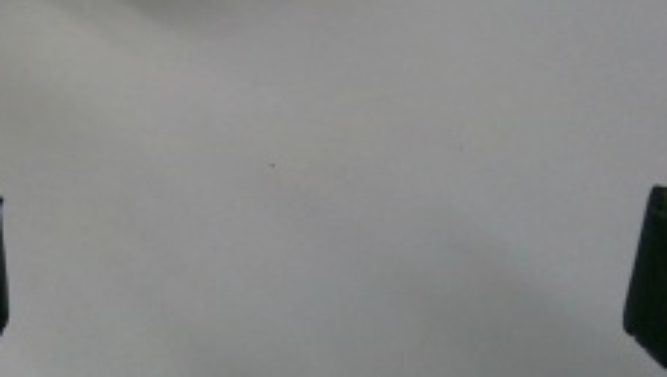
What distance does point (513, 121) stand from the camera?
0.759 ft

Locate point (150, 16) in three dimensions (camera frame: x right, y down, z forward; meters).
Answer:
(-0.083, -0.078, 0.277)

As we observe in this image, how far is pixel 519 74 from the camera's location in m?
0.25

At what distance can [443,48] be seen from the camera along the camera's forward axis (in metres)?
0.26

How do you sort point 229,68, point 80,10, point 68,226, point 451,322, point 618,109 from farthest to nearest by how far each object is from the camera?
point 80,10
point 229,68
point 618,109
point 68,226
point 451,322

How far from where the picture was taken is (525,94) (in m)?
0.24

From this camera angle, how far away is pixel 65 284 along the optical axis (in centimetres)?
19.5

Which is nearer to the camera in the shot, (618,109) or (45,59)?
(618,109)

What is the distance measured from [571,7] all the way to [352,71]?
0.10 meters

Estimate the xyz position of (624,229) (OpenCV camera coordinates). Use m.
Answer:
(0.086, 0.012, 0.203)

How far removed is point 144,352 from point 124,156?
0.256 feet

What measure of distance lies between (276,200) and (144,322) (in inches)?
2.30

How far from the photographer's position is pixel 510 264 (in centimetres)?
19.7

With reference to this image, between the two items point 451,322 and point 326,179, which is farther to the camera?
point 326,179

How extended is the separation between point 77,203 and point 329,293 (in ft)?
0.31

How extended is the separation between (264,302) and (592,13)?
7.04 inches

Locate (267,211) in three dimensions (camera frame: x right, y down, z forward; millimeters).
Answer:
(-22, 8, 211)

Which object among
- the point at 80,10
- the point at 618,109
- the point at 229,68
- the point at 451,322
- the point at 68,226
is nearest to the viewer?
the point at 451,322

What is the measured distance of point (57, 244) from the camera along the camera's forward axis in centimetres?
20.5

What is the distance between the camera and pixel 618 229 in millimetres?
203

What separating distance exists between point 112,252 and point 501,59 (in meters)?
0.16

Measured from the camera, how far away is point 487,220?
20.6 centimetres

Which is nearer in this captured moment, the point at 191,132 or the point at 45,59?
the point at 191,132
